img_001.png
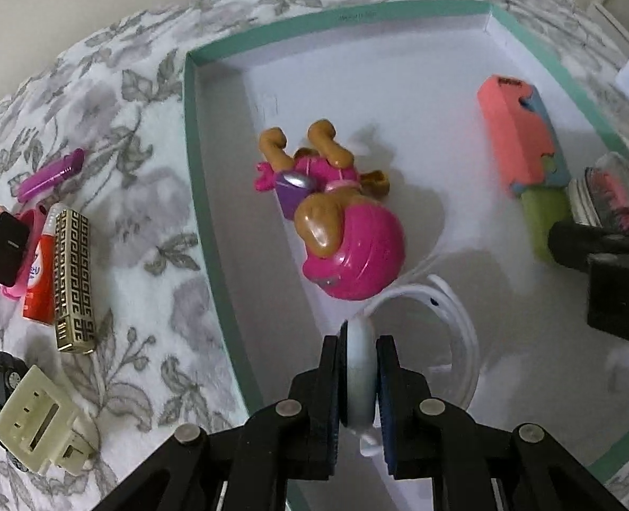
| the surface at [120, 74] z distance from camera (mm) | 211 |
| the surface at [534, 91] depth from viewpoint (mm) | 141 |
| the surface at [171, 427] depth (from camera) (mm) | 125 |
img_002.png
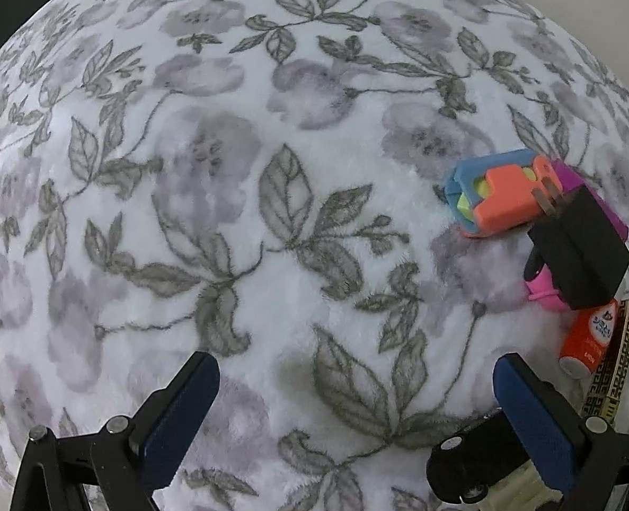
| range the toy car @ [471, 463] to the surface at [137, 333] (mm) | 165 |
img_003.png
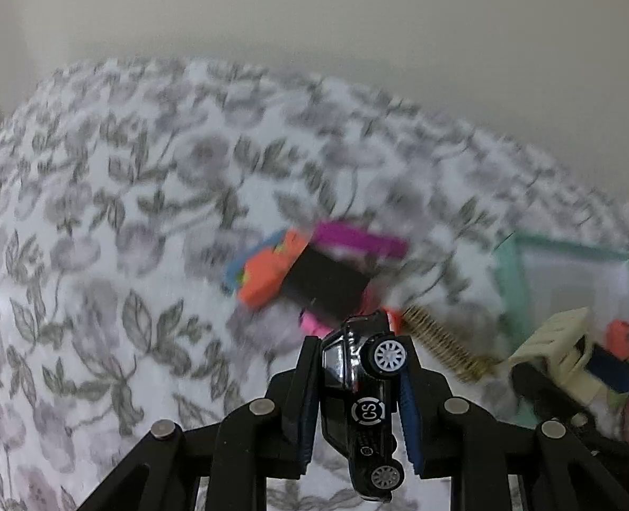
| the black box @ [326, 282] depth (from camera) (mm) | 214 |
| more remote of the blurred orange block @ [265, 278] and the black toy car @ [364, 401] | blurred orange block |
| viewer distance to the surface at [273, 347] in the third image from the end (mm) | 131 |
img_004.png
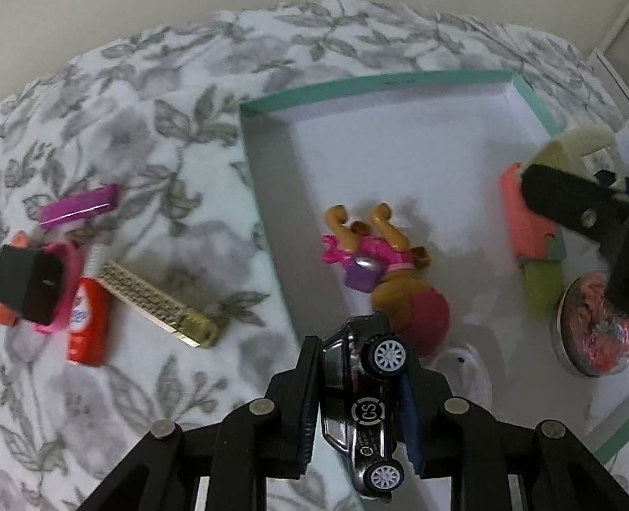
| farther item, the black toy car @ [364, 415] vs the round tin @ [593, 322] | round tin |
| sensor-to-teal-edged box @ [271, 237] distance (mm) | 185 |
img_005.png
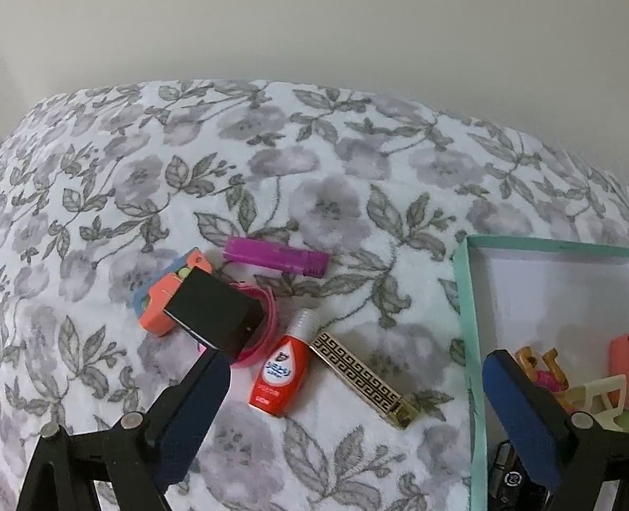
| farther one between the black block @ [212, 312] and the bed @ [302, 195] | bed |
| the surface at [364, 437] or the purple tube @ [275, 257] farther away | purple tube @ [275, 257] |
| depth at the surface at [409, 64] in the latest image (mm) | 329 |
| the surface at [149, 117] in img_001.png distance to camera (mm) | 188 |
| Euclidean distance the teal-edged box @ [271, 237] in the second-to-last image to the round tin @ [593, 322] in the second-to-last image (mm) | 204 |
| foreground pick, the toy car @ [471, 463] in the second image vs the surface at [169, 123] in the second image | toy car @ [471, 463] in the second image |
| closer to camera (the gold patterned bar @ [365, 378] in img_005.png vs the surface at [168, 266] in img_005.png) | gold patterned bar @ [365, 378] in img_005.png |
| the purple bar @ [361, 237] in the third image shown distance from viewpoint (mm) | 273 |
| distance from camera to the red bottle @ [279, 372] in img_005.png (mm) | 190 |
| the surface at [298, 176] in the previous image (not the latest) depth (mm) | 198 |
